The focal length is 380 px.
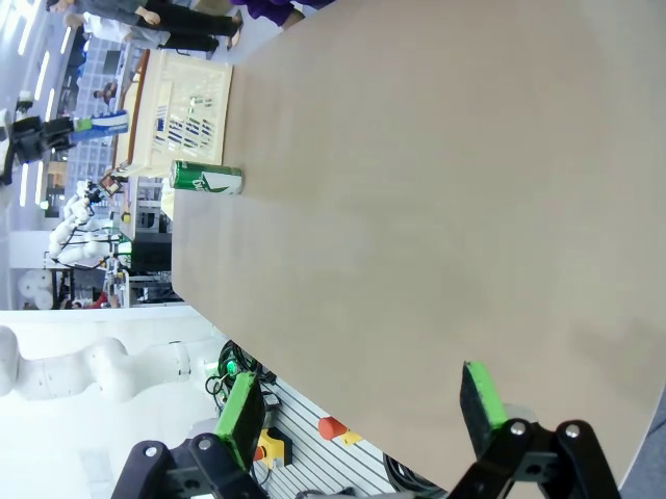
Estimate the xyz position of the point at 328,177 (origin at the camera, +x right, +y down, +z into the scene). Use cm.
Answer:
(0.4, -10.4, 45.8)

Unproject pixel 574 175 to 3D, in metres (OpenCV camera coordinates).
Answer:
(0.172, -0.060, 0.218)

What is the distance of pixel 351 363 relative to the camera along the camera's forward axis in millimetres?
422

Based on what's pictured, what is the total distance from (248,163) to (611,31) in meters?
0.583

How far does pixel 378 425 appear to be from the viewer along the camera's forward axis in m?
0.383

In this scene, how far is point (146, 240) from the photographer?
241.3cm

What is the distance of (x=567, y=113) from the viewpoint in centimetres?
21.7

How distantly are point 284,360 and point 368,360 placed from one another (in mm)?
182

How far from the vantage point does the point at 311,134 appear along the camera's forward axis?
1.594 feet

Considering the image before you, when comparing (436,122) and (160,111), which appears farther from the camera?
(160,111)

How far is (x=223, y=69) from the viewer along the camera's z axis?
2.278 feet

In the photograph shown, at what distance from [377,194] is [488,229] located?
138mm

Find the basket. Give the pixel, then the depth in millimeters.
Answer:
(188, 104), 673 millimeters

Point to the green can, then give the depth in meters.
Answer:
(206, 177), 0.602 meters

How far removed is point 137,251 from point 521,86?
8.410 ft

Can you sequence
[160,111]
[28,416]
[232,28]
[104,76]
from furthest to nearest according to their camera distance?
[104,76]
[232,28]
[28,416]
[160,111]

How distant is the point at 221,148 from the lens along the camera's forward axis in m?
0.726

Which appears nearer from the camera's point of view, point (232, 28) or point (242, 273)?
point (242, 273)

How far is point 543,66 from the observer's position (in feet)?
0.743
